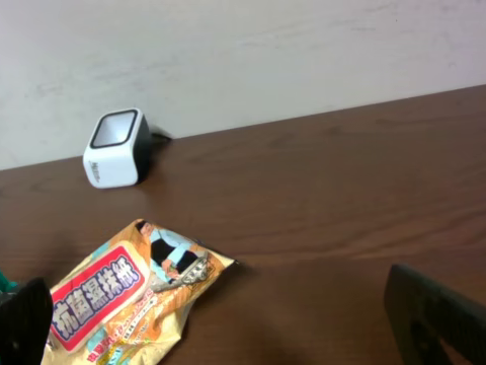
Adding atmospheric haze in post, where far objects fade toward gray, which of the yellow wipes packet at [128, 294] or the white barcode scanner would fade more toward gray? the white barcode scanner
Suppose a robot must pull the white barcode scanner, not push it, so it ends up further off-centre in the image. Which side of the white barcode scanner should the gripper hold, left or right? left
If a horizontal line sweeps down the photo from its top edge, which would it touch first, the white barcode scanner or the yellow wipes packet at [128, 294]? the white barcode scanner
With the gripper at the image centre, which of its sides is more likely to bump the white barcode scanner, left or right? left
